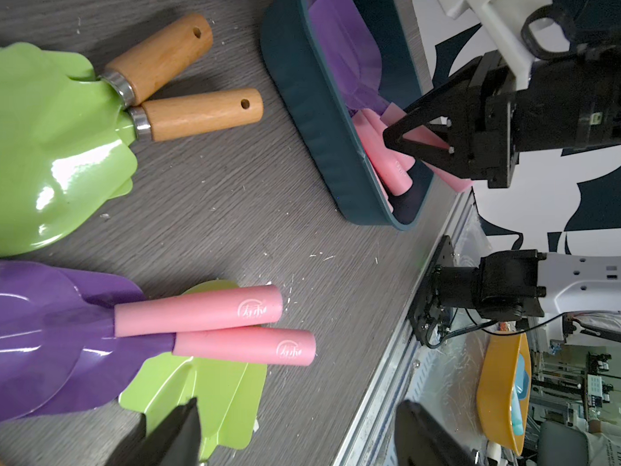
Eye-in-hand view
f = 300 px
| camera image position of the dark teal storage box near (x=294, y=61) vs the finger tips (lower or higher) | Higher. |
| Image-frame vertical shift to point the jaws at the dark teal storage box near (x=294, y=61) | Up. |
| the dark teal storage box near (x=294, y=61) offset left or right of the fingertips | 0.1 inches right. |
